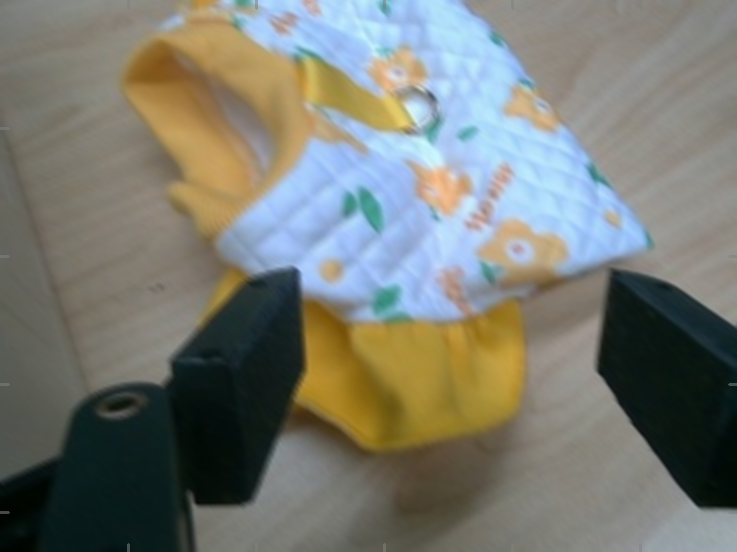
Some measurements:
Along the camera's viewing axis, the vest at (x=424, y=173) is 0.189 m out.
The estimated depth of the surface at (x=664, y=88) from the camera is 0.239 m.
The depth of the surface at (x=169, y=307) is 0.180 m.
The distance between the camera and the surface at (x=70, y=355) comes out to 0.163 m.
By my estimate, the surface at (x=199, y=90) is 0.207 m from the camera.
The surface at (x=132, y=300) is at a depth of 0.182 m.
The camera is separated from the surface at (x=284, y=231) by 0.142 m.
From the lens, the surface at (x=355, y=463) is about 0.149 m away.
